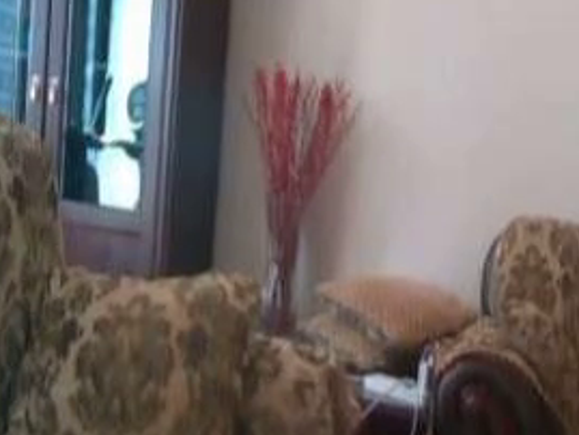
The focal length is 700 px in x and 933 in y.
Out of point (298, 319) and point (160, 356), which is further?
point (298, 319)

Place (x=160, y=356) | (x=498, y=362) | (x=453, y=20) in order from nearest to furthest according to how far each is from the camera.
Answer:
(x=160, y=356) < (x=498, y=362) < (x=453, y=20)

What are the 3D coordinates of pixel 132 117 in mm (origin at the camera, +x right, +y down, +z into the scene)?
(-551, -266, 2740)

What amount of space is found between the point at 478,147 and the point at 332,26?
27.37 inches

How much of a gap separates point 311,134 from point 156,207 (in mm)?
618

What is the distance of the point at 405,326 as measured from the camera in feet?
7.25

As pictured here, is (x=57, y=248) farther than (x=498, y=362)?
No

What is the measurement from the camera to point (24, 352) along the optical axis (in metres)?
1.44

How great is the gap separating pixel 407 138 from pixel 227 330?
62.01 inches

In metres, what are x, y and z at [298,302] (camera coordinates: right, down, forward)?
(0.041, 0.260, 2.884)

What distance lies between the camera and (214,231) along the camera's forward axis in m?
3.03

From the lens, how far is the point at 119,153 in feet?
9.04

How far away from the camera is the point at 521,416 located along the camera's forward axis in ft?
5.73

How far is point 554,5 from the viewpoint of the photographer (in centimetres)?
262.2

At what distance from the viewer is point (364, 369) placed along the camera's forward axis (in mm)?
2243

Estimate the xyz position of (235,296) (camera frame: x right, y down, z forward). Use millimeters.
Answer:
(-101, 118, 1430)

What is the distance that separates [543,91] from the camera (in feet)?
8.62

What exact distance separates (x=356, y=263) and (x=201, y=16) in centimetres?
90.9

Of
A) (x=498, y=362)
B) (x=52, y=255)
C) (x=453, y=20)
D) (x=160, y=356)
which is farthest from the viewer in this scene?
(x=453, y=20)

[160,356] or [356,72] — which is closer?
[160,356]

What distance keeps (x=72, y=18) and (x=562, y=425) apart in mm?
2035

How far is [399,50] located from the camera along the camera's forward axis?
9.211ft

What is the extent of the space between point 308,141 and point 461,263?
2.303 feet
